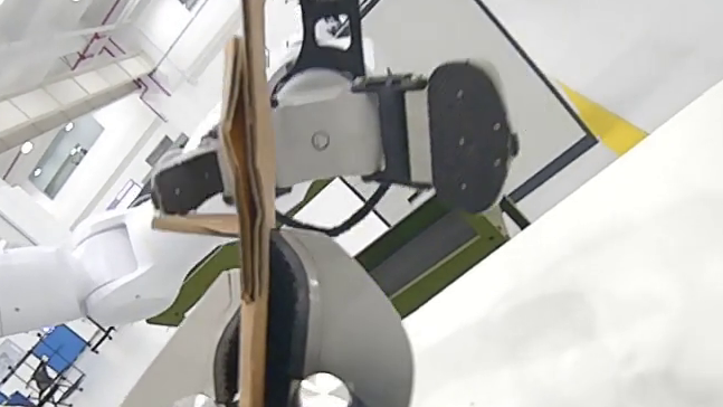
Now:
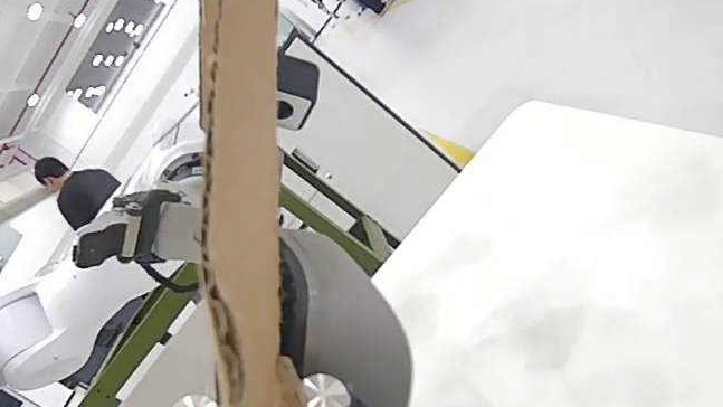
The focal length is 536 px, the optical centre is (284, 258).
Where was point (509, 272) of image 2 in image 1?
[693, 288]
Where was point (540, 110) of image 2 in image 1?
out of view
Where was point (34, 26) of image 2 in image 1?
out of view
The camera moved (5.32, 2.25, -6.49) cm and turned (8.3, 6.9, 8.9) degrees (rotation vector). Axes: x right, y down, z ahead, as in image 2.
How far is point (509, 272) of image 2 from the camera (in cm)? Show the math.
Same point in image 1: (693, 288)
Lens distortion: too large to triangulate
Depth by eye ≈ 45.1 cm
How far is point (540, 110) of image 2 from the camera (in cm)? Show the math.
Same point in image 1: out of view, so can't triangulate
Depth by eye ≈ 54.6 cm
